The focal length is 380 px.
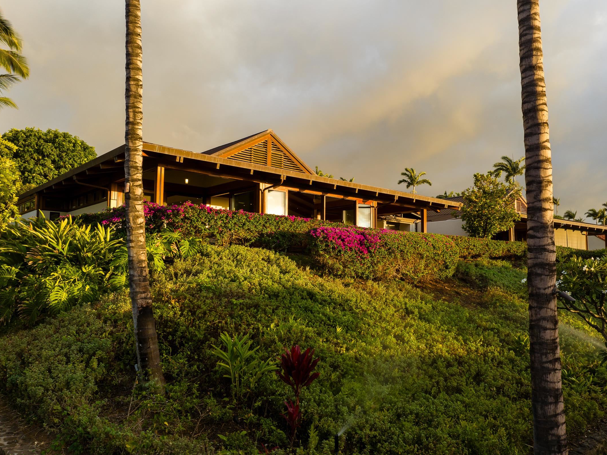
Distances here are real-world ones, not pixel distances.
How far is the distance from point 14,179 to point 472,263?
16.9 m

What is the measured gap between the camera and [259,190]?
15750 millimetres

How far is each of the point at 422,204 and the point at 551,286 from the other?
17816 millimetres

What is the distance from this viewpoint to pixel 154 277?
8.21m

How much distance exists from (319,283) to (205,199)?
35.0ft

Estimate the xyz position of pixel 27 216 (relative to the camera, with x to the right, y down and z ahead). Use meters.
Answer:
(-14.67, -0.58, 20.60)

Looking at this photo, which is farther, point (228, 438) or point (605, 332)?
point (605, 332)

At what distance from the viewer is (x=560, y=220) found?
97.2 ft

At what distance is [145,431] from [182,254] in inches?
231

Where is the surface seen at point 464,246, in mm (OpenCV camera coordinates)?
(6880, 820, 16130)

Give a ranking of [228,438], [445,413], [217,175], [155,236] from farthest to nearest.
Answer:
[217,175] → [155,236] → [445,413] → [228,438]

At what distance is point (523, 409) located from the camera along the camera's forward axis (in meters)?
5.35

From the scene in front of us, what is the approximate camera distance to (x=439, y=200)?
823 inches

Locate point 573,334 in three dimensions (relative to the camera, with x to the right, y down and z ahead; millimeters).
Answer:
(6629, 2622, 9219)

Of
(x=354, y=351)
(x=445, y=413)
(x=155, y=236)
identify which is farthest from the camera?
(x=155, y=236)

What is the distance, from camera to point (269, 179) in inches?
614

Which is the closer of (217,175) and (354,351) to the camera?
(354,351)

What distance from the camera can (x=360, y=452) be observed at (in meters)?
4.17

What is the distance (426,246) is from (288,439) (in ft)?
30.3

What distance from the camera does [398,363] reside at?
6134 mm

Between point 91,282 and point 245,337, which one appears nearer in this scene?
point 245,337

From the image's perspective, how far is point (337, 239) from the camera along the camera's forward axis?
10.7 m

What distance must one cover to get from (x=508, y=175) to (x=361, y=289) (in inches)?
1555
